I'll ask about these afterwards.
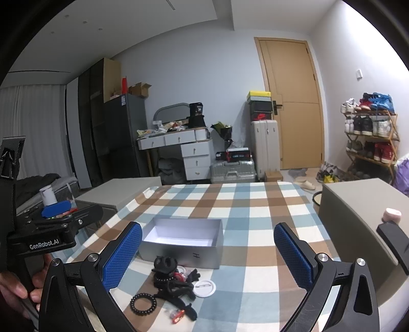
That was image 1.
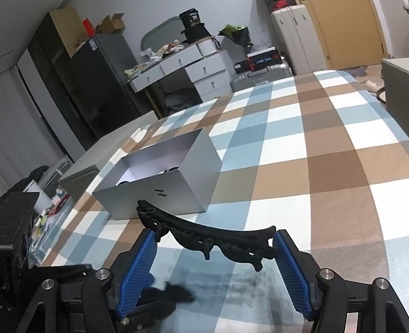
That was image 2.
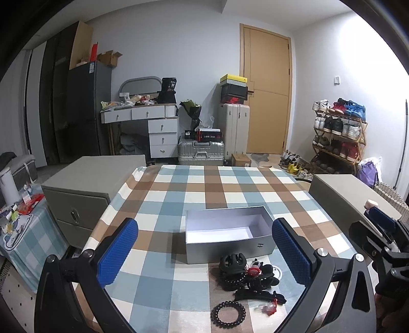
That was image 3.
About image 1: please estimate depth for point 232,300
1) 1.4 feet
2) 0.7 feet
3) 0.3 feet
2

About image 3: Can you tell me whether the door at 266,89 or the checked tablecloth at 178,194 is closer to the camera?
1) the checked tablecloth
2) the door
1

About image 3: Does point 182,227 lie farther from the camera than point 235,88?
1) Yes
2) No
2

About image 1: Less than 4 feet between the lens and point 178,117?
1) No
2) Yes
1

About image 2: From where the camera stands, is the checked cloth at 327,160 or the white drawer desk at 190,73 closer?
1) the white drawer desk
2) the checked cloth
2

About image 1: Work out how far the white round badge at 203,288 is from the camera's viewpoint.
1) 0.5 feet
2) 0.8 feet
2

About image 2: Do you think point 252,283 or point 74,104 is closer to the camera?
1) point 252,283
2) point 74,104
1

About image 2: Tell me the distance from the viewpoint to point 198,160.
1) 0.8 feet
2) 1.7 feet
1

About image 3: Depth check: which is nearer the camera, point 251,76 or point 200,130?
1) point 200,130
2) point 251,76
1

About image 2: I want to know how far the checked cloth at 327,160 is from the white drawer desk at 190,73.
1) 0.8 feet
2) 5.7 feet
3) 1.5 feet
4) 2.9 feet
2

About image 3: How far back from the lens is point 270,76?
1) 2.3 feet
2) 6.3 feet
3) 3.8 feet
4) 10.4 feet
2

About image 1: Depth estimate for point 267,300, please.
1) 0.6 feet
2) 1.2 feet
1

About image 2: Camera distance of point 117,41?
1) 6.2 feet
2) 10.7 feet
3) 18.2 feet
1

